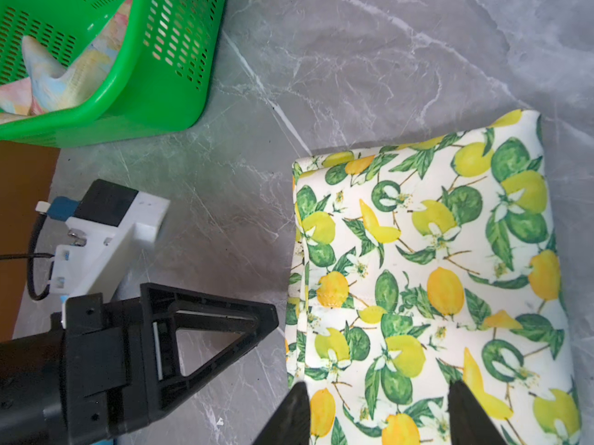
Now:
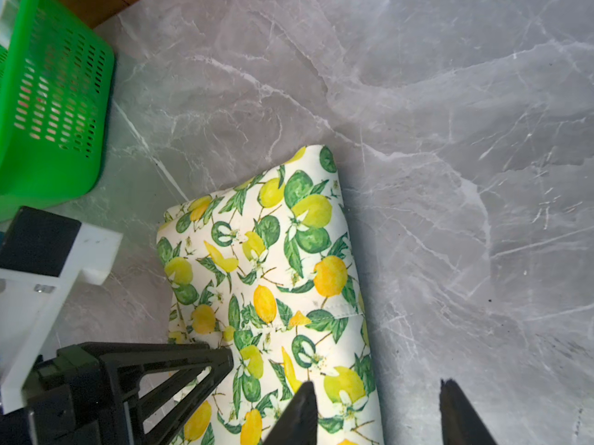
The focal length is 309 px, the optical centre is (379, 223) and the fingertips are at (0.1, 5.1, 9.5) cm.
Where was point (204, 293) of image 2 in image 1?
[343, 260]
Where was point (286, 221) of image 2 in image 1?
[493, 197]
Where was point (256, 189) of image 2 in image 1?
[450, 152]
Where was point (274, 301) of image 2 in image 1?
[461, 290]
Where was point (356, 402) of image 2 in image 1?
[571, 436]
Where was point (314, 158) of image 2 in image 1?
[531, 126]
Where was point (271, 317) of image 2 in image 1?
[453, 309]
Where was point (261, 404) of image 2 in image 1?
[414, 410]
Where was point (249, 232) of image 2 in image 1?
[431, 201]
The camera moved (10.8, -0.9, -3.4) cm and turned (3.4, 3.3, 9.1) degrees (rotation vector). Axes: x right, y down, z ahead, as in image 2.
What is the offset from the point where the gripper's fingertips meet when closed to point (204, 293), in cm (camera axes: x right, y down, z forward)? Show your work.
In image 1: (343, 260)
Lens distortion: small
With the camera's turn undone = (343, 260) rotated by (-3.4, -3.3, -9.1) degrees = (332, 286)
Shift in x = 332 - 204 = 128 px
Pixels from centre = 332 - 379 = -47 px
Depth = (focal length * move right - pixels from centre * move ahead) / shift = (309 * 10.8 - (-47) * (-3.4)) / 128 = (3337.2 - 159.8) / 128 = 3177.4 / 128 = 24.8 cm
Right of the camera ~ -14.0 cm
Down from the camera ~ 5.2 cm
Offset = (right, down, depth) - fingertips = (-14.0, 5.2, 24.8) - (0.1, 5.1, 9.5) = (-14.1, 0.1, 15.3) cm
Between the fingers? no
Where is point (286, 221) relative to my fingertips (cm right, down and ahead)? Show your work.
In image 1: (493, 197)
Lens distortion: small
With the camera's turn undone = (493, 197) rotated by (-3.4, -3.3, -9.1) degrees = (469, 200)
Shift in x = 469 - 286 = 183 px
Pixels from centre = 469 - 379 = 90 px
Depth = (focal length * move right - pixels from centre * move ahead) / shift = (309 * 10.8 - 90 * (-3.4)) / 183 = (3337.2 - (-306)) / 183 = 3643.2 / 183 = 19.9 cm
Right of the camera = (x - centre x) * depth / focal length = (286 - 379) * 19.9 / 309 = -6.0 cm
Down from the camera = (y - centre y) * depth / focal length = (221 - 223) * 19.9 / 309 = -0.1 cm
Offset = (right, down, depth) - fingertips = (-6.0, -0.1, 19.9) - (0.1, 5.1, 9.5) = (-6.1, -5.2, 10.4) cm
Between the fingers? no
